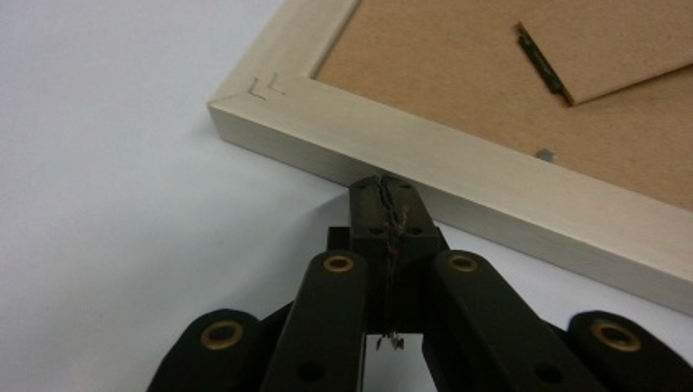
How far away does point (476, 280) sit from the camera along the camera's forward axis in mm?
68

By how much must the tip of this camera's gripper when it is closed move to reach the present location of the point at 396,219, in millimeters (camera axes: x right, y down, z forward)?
(2, -2, -28)

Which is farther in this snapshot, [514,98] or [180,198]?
[514,98]

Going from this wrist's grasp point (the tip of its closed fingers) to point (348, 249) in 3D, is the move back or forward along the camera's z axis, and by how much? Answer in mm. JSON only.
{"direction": "back", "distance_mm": 25}

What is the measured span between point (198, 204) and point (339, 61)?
3.68 inches

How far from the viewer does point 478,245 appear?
0.12 m

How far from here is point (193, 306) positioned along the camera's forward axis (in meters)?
0.11

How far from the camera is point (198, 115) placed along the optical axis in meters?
0.14

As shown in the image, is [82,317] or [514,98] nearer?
[82,317]

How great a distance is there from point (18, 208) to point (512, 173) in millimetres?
163

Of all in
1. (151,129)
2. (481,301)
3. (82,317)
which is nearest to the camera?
(481,301)

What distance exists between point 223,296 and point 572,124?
16.6 cm

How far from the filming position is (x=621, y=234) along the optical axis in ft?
0.39

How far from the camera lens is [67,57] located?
14.8 centimetres

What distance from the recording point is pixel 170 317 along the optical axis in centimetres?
10.8

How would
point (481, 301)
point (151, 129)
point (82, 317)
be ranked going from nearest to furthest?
1. point (481, 301)
2. point (82, 317)
3. point (151, 129)

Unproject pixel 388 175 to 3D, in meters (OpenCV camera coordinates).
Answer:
(0.013, -0.007, 0.111)

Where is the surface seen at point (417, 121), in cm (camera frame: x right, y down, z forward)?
(2.5, -2.6, 12.3)

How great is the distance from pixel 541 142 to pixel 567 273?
0.06m

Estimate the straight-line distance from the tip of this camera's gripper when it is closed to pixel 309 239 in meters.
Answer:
0.03

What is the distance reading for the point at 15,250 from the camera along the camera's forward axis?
11.2 cm

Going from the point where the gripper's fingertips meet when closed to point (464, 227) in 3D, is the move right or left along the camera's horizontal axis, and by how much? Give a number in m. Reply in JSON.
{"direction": "right", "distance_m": 0.031}

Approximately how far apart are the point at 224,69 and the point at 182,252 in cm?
8.3

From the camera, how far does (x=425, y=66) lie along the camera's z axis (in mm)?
173

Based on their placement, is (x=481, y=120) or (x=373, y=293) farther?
(x=481, y=120)

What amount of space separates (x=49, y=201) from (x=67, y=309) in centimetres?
3.9

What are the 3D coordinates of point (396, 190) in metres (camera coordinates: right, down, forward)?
(0.014, -0.002, 0.098)
